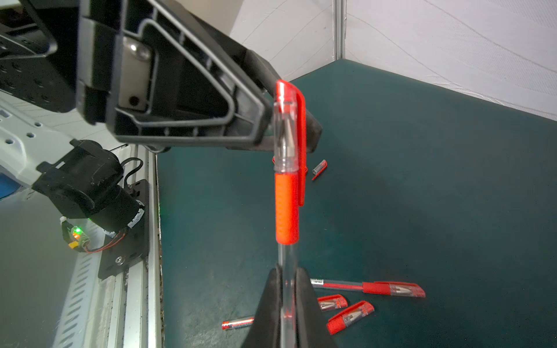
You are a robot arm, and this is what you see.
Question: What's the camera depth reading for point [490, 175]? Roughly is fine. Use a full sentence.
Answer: Point [490, 175] is at a depth of 318 mm.

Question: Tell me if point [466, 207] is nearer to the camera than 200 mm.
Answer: No.

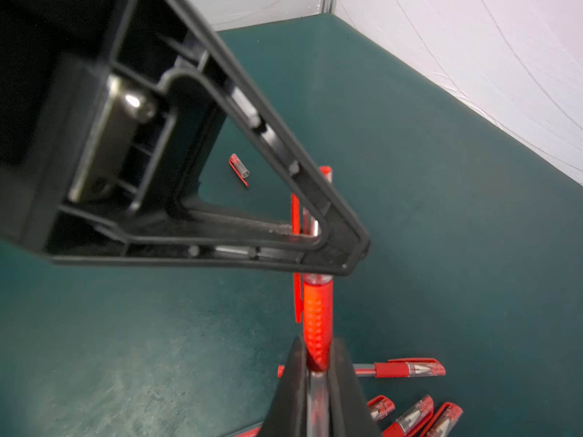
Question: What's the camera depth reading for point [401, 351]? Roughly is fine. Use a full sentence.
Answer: Point [401, 351] is at a depth of 230 mm.

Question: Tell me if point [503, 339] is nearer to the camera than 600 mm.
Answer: Yes.

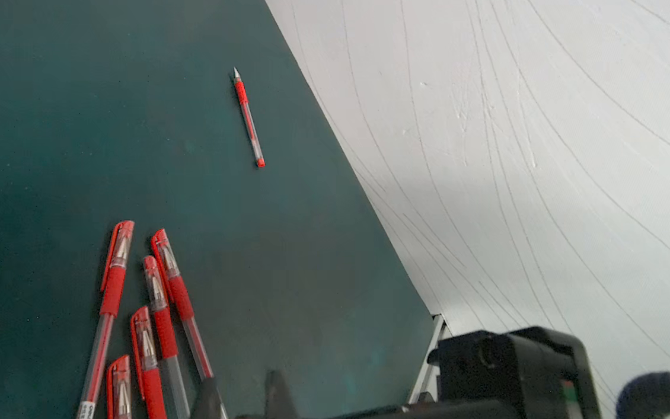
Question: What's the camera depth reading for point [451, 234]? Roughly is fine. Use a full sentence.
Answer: Point [451, 234] is at a depth of 705 mm.

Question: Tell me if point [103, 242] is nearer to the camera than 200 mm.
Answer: No.

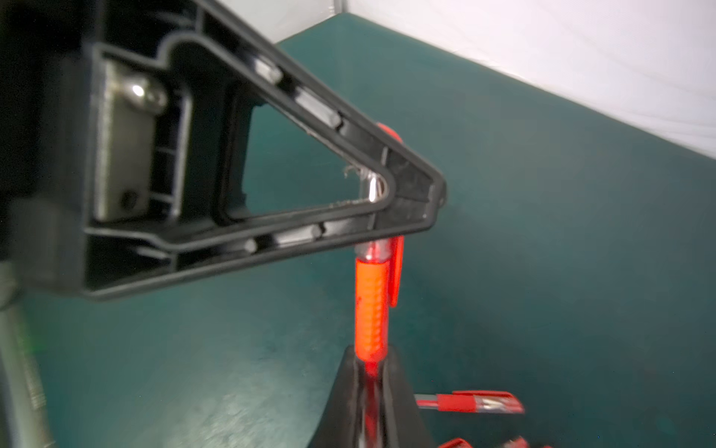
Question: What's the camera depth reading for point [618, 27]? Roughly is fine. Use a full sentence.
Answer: Point [618, 27] is at a depth of 356 mm.

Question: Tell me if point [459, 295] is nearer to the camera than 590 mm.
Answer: Yes.

